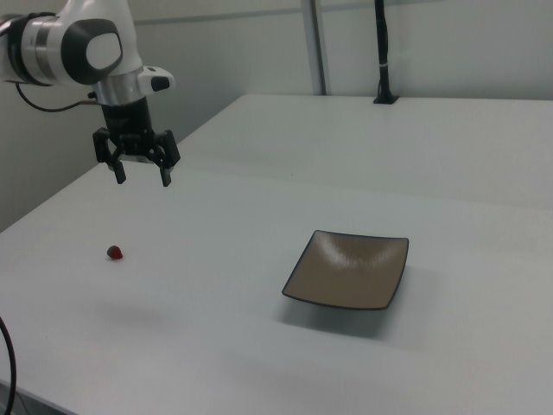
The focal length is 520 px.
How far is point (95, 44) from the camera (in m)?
0.735
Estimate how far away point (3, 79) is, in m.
0.762
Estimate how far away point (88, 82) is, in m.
0.757
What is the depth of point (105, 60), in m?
0.757
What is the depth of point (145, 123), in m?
0.895
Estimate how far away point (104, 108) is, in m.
0.873
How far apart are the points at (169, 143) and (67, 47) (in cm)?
25.2
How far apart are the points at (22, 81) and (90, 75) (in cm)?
11.8
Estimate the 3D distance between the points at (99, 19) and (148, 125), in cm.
19.7
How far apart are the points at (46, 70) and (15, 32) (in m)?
0.070
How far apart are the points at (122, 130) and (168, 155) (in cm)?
8.7
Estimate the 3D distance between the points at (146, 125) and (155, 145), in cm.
5.1
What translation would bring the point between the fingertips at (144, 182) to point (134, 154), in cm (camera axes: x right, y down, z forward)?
-0.7, -4.9, -4.4
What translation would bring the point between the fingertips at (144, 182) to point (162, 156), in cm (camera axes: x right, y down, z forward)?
4.1, -4.7, -3.4
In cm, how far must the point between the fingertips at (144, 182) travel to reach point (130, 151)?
7.1
